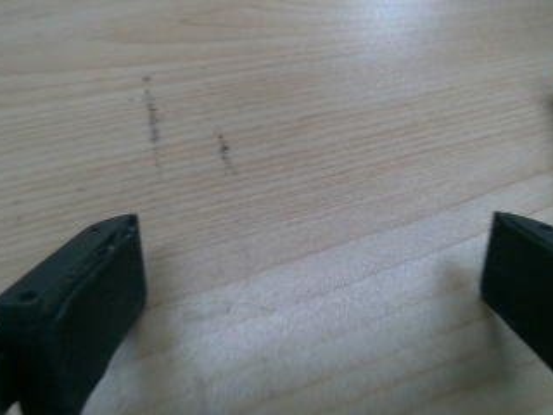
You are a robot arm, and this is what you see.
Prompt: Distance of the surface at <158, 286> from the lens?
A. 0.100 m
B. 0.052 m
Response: A

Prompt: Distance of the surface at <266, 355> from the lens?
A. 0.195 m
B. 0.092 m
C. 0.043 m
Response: B

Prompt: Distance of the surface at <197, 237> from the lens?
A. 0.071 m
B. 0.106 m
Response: B

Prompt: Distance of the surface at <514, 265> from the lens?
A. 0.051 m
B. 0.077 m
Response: B

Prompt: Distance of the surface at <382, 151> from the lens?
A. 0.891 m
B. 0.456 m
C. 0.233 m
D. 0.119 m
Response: D

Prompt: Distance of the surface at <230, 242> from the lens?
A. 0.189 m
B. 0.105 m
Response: B

